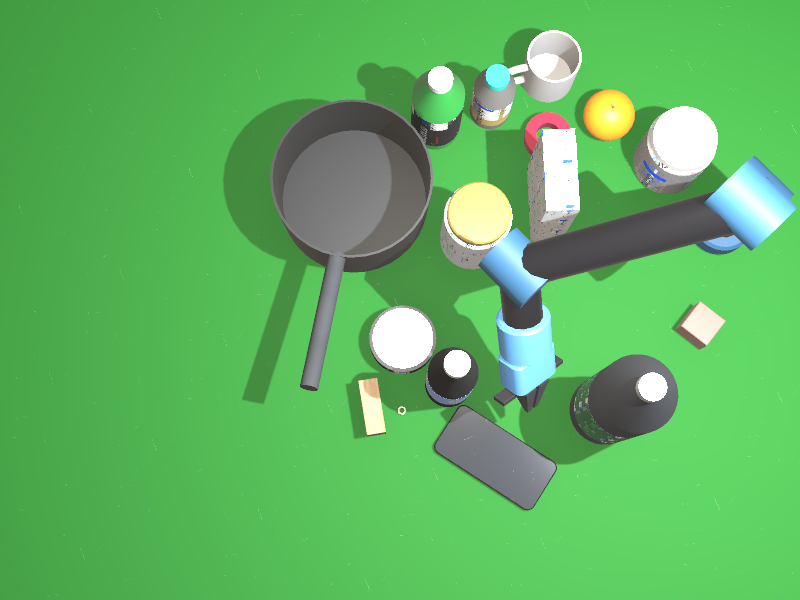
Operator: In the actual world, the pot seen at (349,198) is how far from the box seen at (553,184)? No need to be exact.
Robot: About 30 centimeters
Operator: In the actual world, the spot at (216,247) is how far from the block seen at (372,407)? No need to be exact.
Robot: About 30 centimeters
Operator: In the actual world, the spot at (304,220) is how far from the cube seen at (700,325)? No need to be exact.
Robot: About 53 centimeters
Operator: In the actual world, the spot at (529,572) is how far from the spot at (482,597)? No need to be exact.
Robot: About 7 centimeters
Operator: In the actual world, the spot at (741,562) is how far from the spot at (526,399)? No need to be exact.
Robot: About 37 centimeters
